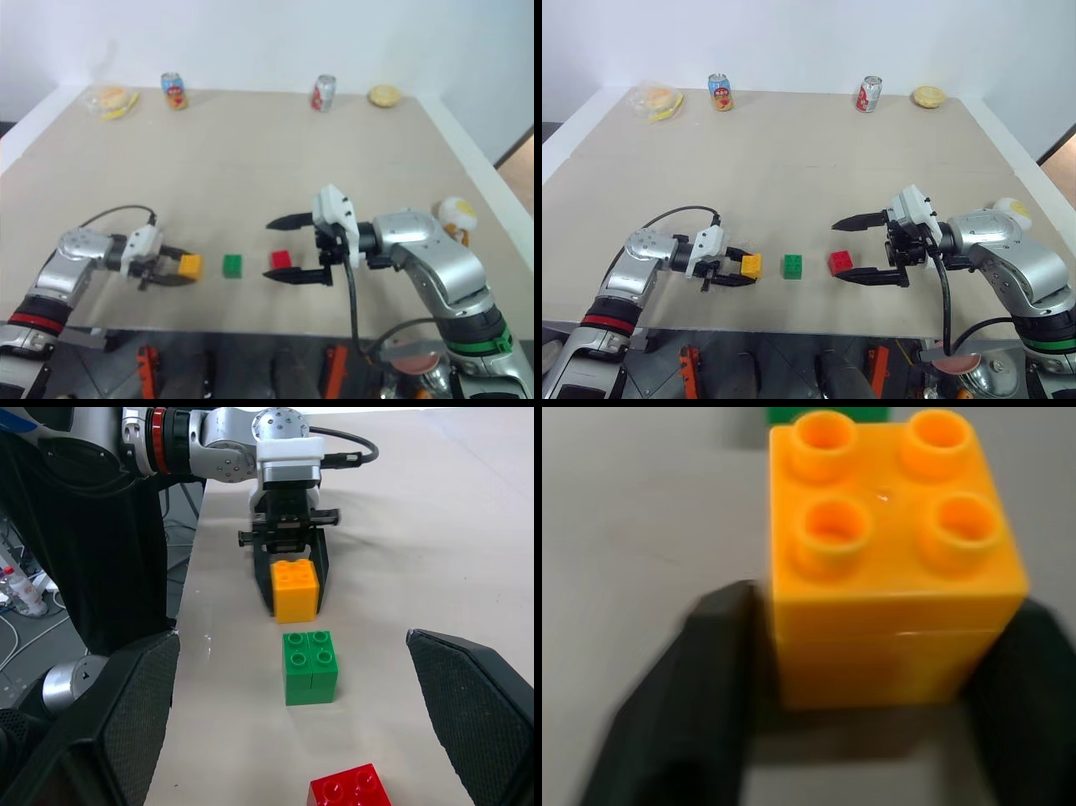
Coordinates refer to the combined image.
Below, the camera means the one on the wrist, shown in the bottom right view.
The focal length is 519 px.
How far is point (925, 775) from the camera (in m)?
0.080
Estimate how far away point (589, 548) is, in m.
0.103
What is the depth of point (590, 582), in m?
0.098
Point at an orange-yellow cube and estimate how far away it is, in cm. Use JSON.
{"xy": [891, 556], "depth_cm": 6.9}
